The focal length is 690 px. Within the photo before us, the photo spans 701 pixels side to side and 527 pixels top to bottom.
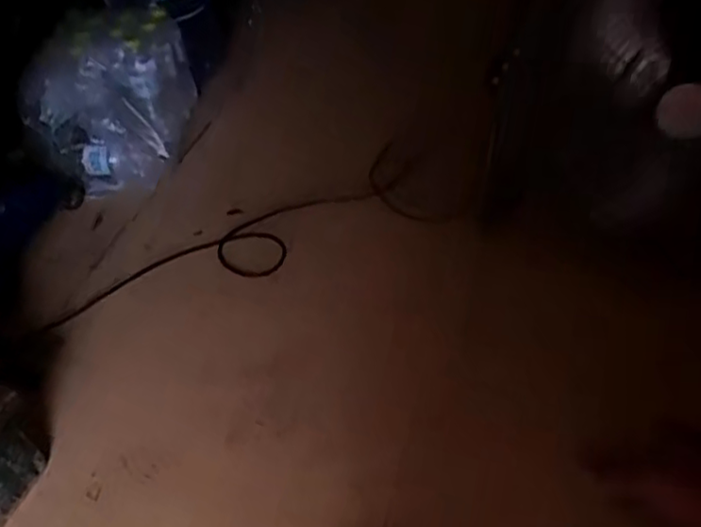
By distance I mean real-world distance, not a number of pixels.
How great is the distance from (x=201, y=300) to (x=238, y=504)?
0.393 m

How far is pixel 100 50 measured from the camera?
53.61 inches

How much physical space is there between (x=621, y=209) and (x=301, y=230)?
0.564 m

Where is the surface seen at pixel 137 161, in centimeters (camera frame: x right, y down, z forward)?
(-41.2, -19.8, 134.4)

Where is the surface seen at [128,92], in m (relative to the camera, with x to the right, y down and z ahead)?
(-0.440, -0.340, 1.383)

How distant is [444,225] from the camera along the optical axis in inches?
50.02

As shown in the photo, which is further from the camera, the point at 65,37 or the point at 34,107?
the point at 65,37

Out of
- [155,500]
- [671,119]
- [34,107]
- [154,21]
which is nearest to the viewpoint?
[155,500]

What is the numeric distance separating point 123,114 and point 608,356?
46.20 inches

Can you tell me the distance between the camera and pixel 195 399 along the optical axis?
964 millimetres

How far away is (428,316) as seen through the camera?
143.3 centimetres

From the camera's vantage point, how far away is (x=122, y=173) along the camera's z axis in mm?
1371

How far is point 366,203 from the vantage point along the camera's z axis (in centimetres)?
128.6

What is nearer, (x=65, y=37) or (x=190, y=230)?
(x=190, y=230)

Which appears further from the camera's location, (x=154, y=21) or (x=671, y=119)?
(x=154, y=21)

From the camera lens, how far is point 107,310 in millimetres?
1124

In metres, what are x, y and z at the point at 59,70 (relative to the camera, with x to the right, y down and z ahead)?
(-0.544, -0.361, 1.306)

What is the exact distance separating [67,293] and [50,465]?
0.362 m

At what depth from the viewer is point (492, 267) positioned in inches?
53.06

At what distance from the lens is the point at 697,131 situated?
981 millimetres

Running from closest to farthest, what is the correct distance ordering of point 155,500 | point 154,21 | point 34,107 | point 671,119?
point 155,500, point 671,119, point 34,107, point 154,21

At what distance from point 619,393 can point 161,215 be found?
1.125 meters

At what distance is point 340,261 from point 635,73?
1.877 feet
